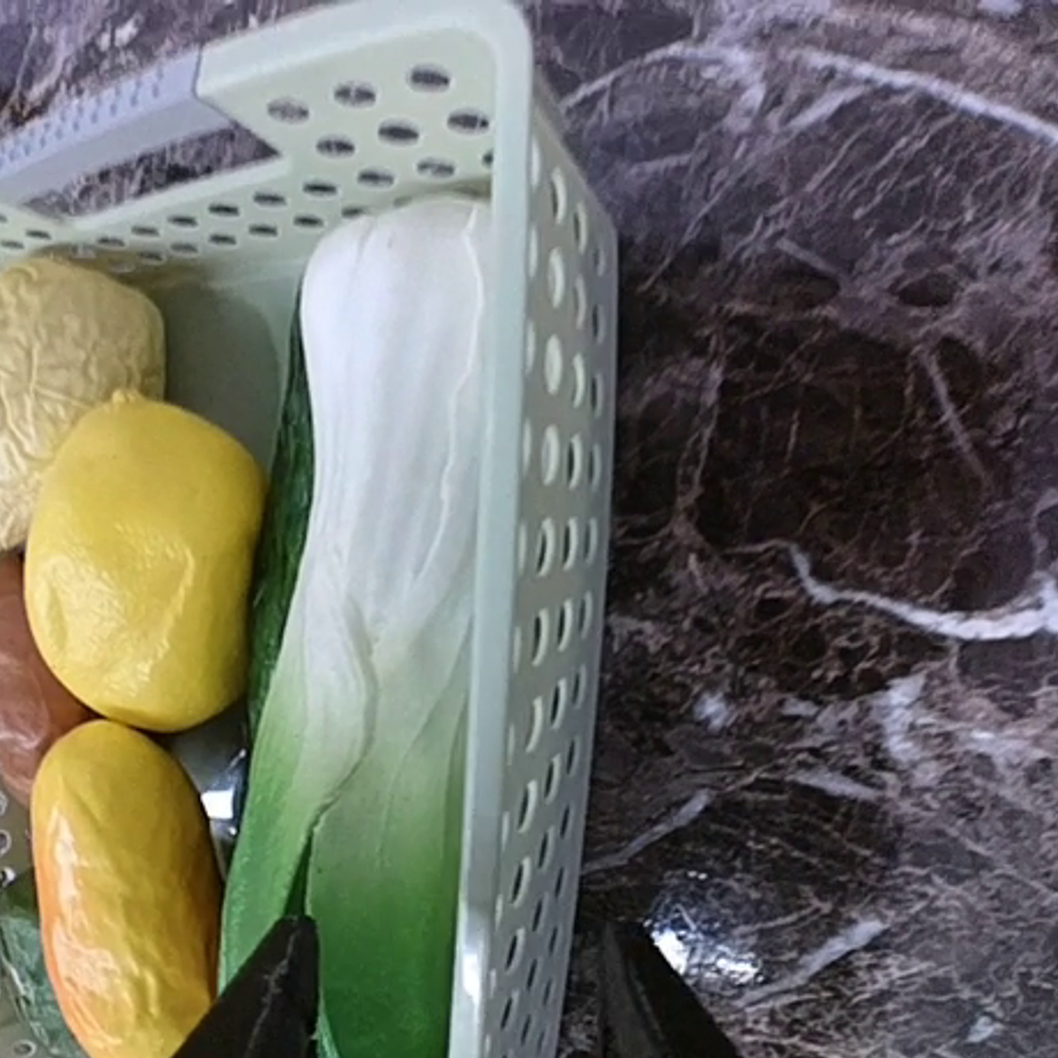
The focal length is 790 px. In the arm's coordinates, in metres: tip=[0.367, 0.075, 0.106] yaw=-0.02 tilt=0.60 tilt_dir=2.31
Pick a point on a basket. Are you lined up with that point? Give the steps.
Basket: at (381, 102)
Spot straight below the gripper: (490, 922)
Gap right in the picture ~ -0.027 m
Gap up in the picture ~ 0.131 m
Picture right, in the arm's axes = (cos(yaw), sin(yaw)) = (cos(-0.02), sin(-0.02)) = (1.000, -0.020)
Picture up, in the arm's axes = (-sin(yaw), cos(yaw)) = (0.020, 1.000)
Move = gap right * picture right + gap up * picture up = -0.027 * (1.000, -0.020) + 0.131 * (0.020, 1.000) = (-0.024, 0.132) m
New position = tip + move = (0.367, 0.075) + (-0.024, 0.132) = (0.343, 0.207) m
Length of the move = sqrt((-0.024)**2 + 0.132**2) = 0.134 m
Lined up (within 0.02 m)? 0.134 >= 0.02, so no
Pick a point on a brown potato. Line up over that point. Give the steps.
Brown potato: at (19, 704)
Spot straight below the gripper: (490, 922)
Gap right in the picture ~ -0.152 m
Gap up in the picture ~ 0.009 m
Picture right, in the arm's axes = (cos(yaw), sin(yaw)) = (cos(-0.02), sin(-0.02)) = (1.000, -0.020)
Picture up, in the arm's axes = (-sin(yaw), cos(yaw)) = (0.020, 1.000)
Move = gap right * picture right + gap up * picture up = -0.152 * (1.000, -0.020) + 0.009 * (0.020, 1.000) = (-0.152, 0.012) m
New position = tip + move = (0.367, 0.075) + (-0.152, 0.012) = (0.215, 0.087) m
Length of the move = sqrt((-0.152)**2 + 0.012**2) = 0.152 m
Already lined up (within 0.02 m)? 0.152 >= 0.02, so no
